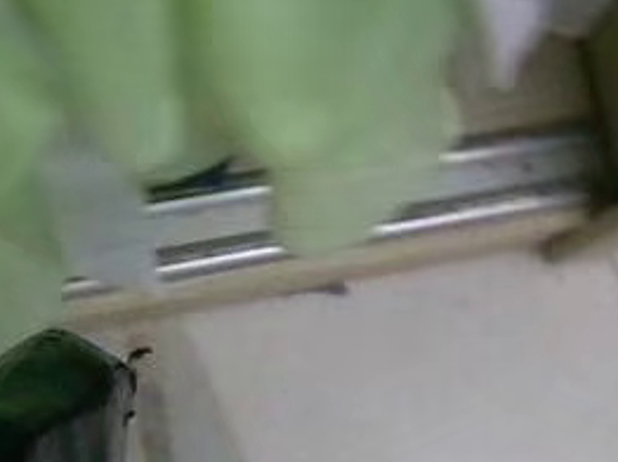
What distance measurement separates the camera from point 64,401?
0.080m

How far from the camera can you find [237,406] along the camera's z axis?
2.050 ft

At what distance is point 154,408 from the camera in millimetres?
614

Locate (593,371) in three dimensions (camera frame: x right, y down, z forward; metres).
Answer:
(0.200, 0.099, 0.660)

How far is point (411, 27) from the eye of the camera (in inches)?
9.85

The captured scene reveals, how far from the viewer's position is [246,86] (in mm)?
244

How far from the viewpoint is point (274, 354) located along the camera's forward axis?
0.633 m

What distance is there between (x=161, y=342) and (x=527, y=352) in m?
0.249

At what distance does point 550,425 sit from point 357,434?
0.137 metres

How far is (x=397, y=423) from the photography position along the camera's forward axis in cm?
63.8

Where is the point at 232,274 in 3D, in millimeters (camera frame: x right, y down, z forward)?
(-46, 28, 592)

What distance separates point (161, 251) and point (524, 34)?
0.331 meters

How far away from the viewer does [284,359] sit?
634 mm

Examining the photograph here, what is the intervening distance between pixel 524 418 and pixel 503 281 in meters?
0.096

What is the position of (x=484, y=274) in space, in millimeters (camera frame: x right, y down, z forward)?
(121, 31, 659)

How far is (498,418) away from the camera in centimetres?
64.7

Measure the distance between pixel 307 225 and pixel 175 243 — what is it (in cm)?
22.7
